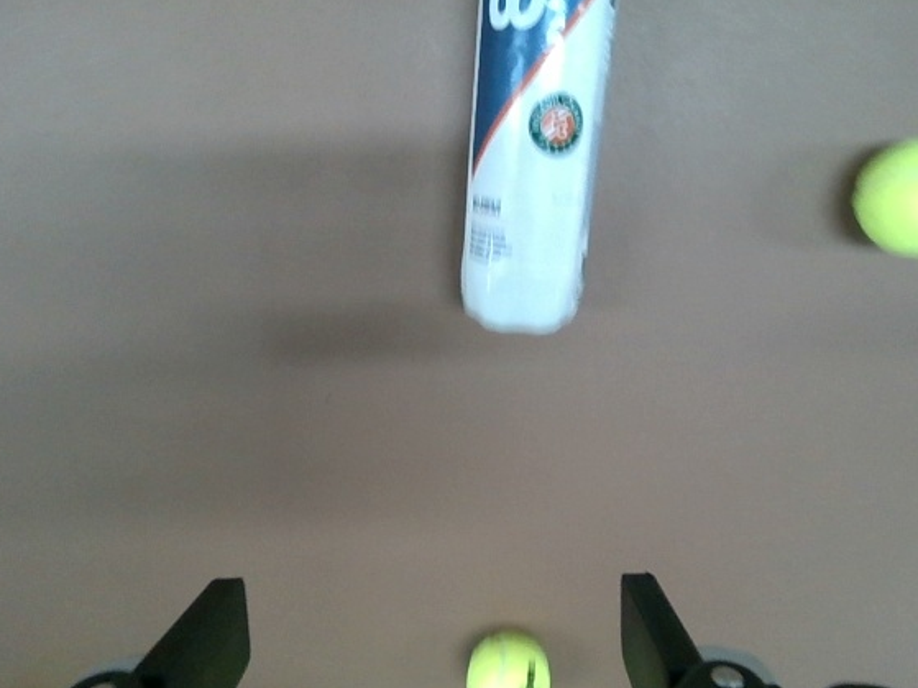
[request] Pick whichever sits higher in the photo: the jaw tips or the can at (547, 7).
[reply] The can at (547, 7)
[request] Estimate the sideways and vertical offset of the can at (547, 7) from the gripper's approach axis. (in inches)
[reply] Right 1.8 in, up 8.3 in
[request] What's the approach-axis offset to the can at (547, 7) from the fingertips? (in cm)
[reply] 17.0 cm
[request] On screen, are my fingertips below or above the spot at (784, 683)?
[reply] Above
